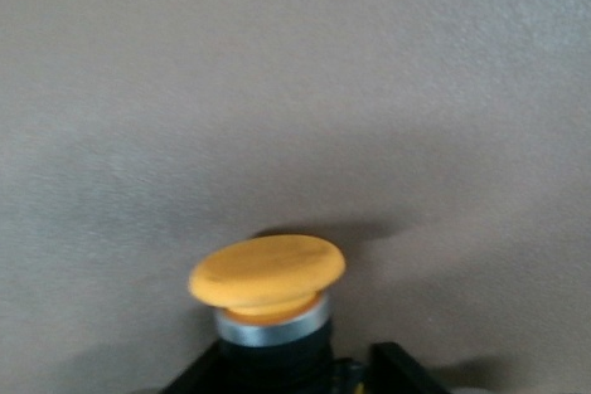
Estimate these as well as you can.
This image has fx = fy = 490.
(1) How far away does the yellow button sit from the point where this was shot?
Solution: Depth: 11.8 centimeters.
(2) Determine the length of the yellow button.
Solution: around 3.7 centimeters
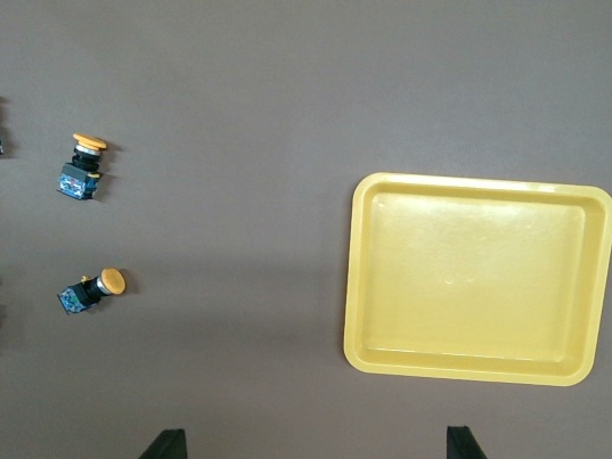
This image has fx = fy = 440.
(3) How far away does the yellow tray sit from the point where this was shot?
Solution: Depth: 59.8 centimeters.
